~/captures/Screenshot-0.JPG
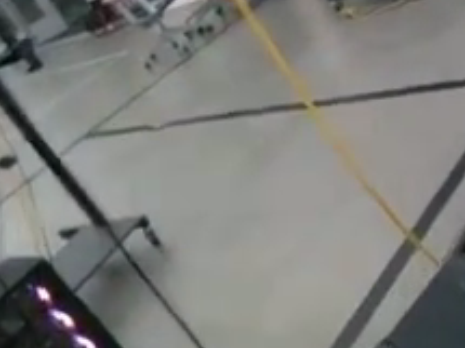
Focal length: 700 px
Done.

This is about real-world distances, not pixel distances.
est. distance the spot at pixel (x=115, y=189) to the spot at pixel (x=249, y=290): 5.9 feet
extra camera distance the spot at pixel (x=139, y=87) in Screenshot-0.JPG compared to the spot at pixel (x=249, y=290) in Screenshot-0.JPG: 10.6 feet
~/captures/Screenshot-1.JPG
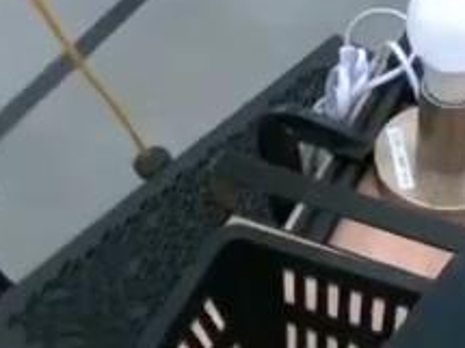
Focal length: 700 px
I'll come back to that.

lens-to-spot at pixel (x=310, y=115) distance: 1.5 feet
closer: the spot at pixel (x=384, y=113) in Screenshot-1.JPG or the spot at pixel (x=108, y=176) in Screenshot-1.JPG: the spot at pixel (x=384, y=113) in Screenshot-1.JPG
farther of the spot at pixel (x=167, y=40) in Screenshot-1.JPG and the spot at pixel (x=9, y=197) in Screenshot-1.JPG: the spot at pixel (x=167, y=40) in Screenshot-1.JPG
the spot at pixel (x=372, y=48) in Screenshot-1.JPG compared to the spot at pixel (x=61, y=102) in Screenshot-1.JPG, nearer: the spot at pixel (x=372, y=48) in Screenshot-1.JPG
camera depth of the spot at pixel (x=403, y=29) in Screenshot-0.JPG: 12.5 feet
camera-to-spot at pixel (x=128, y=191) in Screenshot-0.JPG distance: 12.9 feet
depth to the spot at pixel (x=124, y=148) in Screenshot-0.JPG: 15.2 feet
